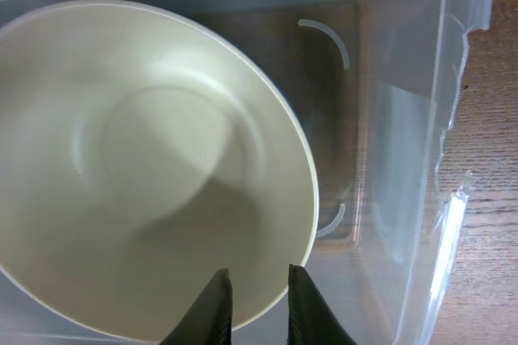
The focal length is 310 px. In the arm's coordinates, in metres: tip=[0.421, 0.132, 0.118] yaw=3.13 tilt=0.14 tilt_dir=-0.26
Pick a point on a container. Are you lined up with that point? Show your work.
Container: pixel (361, 60)
Going straight down, the gripper lands at: (273, 171)
Offset right in the image ~ 0.047 m
Offset up in the image ~ 0.059 m
Image right, in the arm's axes = (cos(yaw), sin(yaw)) = (cos(3.13), sin(3.13)) = (-1.000, 0.012)
Image up, in the arm's axes = (-sin(yaw), cos(yaw)) = (-0.012, -1.000)
Move = offset right * image right + offset up * image up = 0.047 * (-1.000, 0.012) + 0.059 * (-0.012, -1.000) = (-0.048, -0.058) m
Goal = tip + move = (0.421, 0.132) + (-0.048, -0.058) = (0.373, 0.074) m
Distance to move = sqrt((-0.048)**2 + (-0.058)**2) = 0.075 m
Lined up (within 0.02 m)? 0.075 >= 0.02, so no
